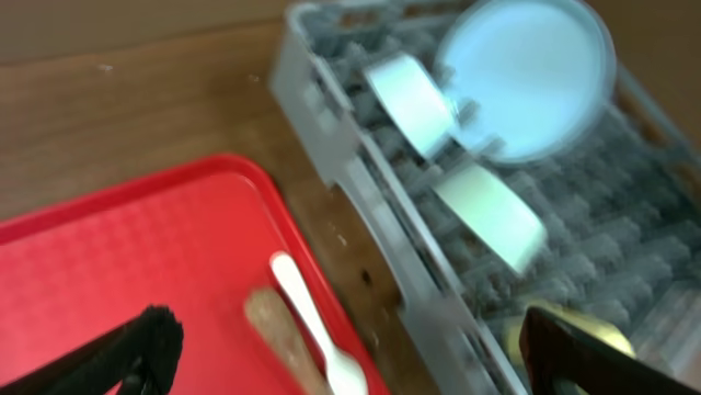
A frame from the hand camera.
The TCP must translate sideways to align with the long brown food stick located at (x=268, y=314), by 2.7 inches left.
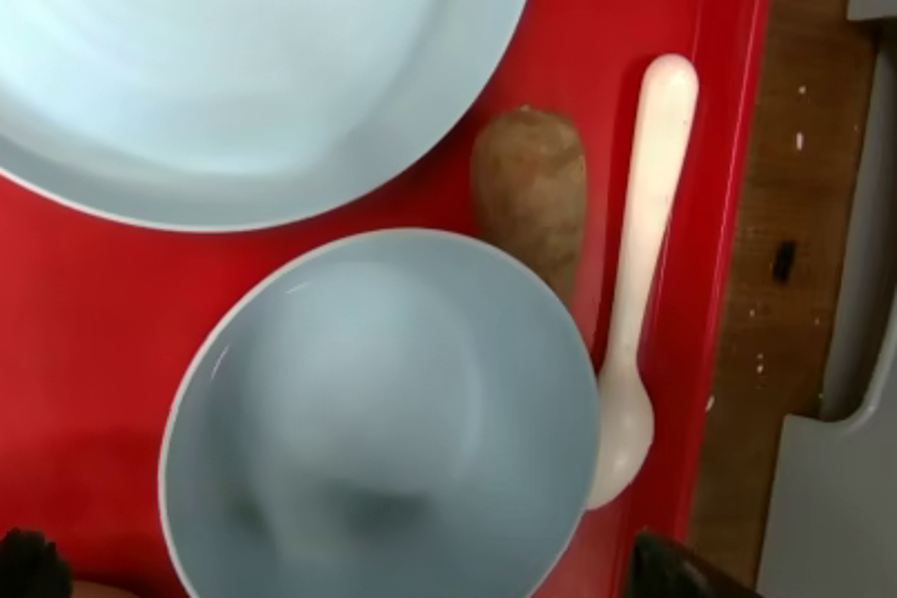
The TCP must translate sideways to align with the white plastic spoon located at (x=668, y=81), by 4.2 inches right.
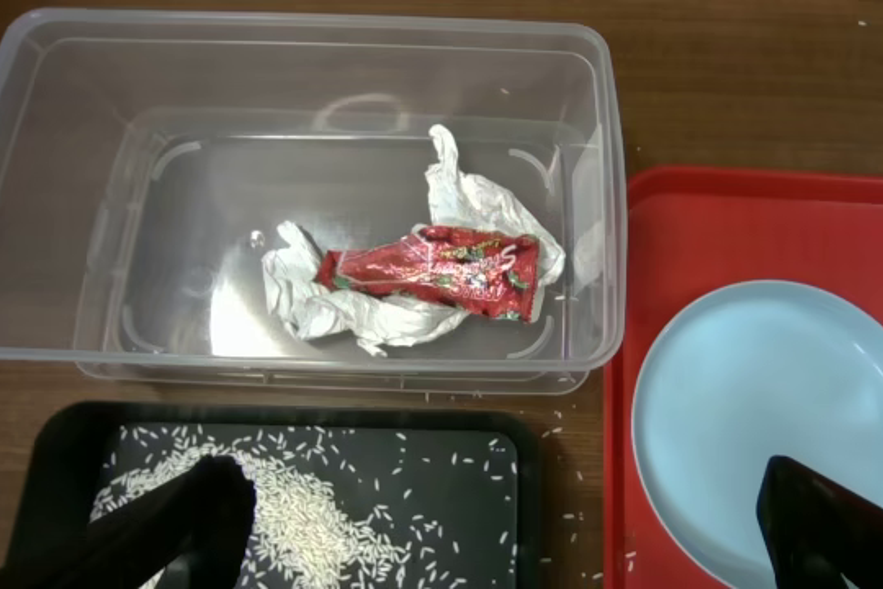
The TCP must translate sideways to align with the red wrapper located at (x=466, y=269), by 0.9 inches left.
